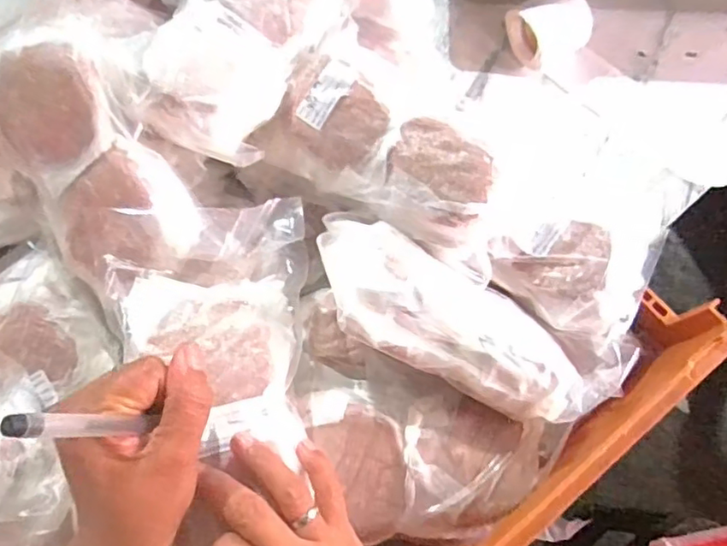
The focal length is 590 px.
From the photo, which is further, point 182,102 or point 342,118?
point 342,118

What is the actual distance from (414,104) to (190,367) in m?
0.30

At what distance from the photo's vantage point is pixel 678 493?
3.865 ft

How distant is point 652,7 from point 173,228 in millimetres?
571

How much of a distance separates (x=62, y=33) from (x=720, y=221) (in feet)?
4.75

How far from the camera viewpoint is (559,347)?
0.42 meters

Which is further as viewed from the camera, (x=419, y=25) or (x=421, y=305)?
(x=419, y=25)

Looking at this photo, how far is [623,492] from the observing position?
1242 millimetres

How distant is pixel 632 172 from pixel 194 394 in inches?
18.88

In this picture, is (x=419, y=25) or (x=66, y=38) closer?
(x=66, y=38)

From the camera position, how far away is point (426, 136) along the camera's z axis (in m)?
0.41

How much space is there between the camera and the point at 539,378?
373 millimetres

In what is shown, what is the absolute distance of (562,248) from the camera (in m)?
0.43

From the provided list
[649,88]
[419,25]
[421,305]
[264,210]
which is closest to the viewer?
[421,305]

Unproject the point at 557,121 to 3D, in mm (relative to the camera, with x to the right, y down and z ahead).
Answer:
(197, -153, 601)

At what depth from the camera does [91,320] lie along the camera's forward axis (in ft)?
1.40

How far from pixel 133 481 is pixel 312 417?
0.459 feet

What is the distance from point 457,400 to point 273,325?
0.14m

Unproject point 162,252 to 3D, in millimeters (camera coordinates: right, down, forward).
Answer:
(-130, -14, 383)

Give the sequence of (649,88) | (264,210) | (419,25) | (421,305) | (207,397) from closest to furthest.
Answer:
(207,397) → (421,305) → (264,210) → (419,25) → (649,88)

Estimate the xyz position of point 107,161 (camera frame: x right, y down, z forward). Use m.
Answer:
(-0.167, -0.073, 0.387)

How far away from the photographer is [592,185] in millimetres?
569

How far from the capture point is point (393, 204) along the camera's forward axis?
0.42m
